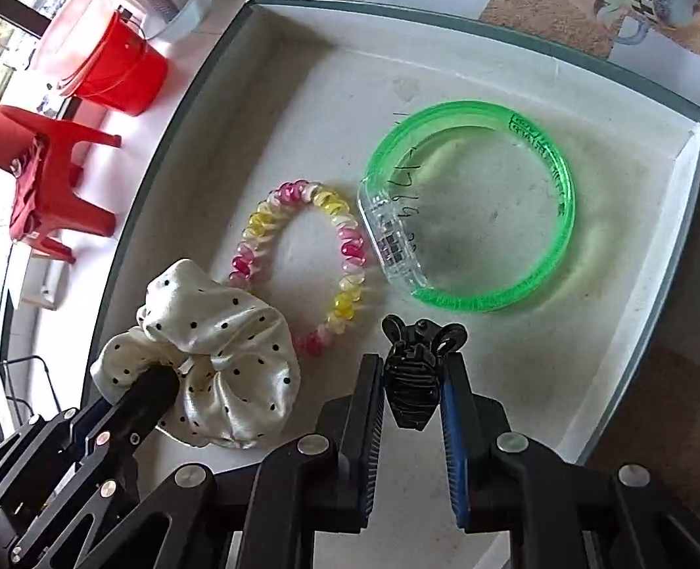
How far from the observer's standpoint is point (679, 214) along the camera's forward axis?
9.0cm

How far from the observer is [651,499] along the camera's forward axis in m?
0.051

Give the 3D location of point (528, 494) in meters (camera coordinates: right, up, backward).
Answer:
(0.030, -0.038, -0.060)

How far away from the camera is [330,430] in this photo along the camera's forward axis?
8.9cm

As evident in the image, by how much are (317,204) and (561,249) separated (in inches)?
3.72

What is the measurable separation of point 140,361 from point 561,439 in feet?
0.519

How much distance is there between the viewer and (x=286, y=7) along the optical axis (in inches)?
6.18

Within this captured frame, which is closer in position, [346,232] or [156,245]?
[346,232]

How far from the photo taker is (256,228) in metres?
0.171

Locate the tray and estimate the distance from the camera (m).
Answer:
[486,35], 0.117 m

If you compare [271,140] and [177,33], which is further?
[177,33]

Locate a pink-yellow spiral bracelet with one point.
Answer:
(302, 265)

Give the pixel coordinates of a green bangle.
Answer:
[472, 212]

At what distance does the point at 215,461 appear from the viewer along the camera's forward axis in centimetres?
18.1

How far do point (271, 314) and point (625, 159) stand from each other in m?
0.143

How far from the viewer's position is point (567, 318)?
0.125m

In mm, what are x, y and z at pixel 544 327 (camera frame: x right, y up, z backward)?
(67, -16, -128)

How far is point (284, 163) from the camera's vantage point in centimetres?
17.7

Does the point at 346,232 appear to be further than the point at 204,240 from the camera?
No
